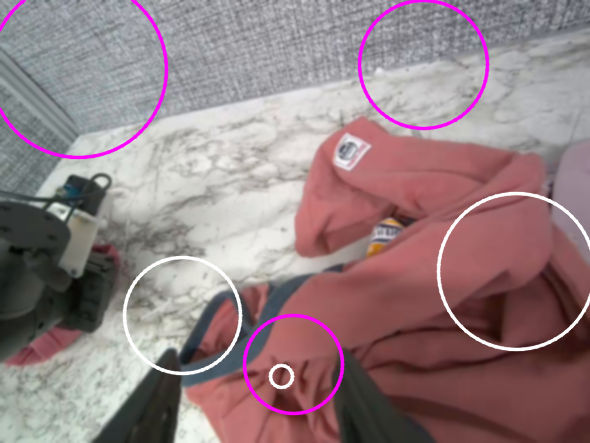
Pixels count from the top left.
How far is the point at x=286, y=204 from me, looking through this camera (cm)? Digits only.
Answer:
38.1
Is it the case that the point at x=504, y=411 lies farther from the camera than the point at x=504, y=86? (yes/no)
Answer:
no
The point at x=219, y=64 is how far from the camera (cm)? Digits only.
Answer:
51.8
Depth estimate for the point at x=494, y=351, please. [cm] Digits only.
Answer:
17.5
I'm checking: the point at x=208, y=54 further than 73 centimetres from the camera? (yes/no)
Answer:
no
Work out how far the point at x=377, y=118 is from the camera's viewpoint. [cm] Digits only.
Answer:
41.5
